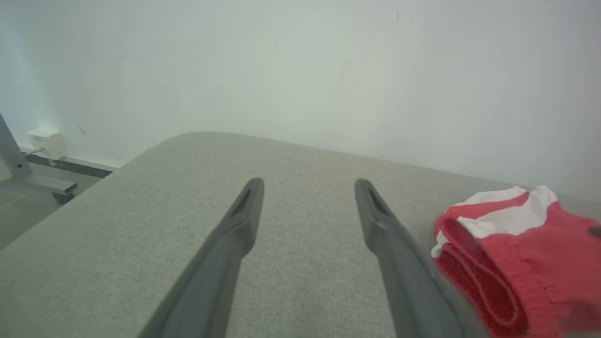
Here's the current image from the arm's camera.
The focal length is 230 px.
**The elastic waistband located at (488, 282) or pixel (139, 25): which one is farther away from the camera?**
Pixel (139, 25)

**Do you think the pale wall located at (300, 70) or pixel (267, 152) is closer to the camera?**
Pixel (267, 152)

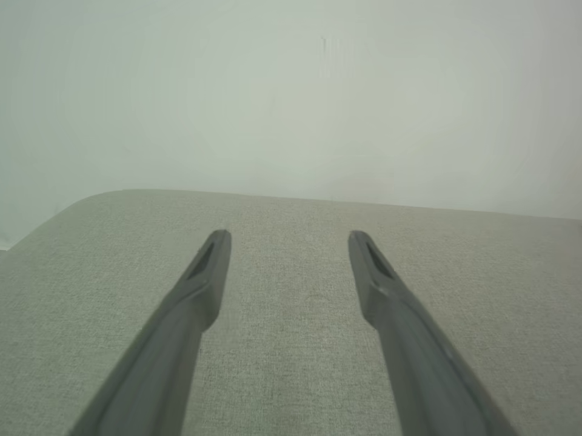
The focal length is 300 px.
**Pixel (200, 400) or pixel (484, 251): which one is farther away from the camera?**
Pixel (484, 251)

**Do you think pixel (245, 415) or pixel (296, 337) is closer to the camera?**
Pixel (245, 415)

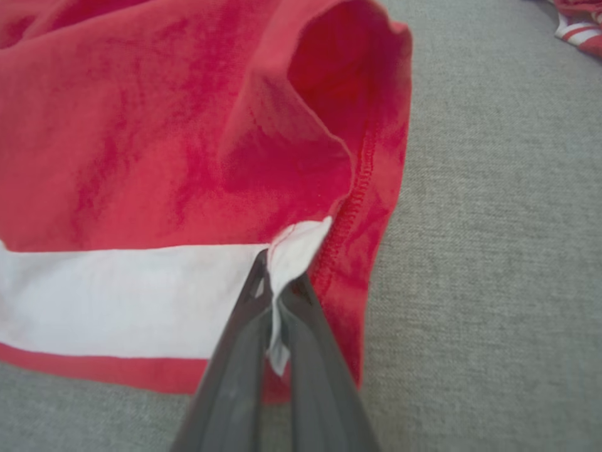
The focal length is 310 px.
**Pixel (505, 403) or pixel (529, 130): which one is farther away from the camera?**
Pixel (529, 130)

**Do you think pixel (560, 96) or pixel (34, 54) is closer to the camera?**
Pixel (34, 54)

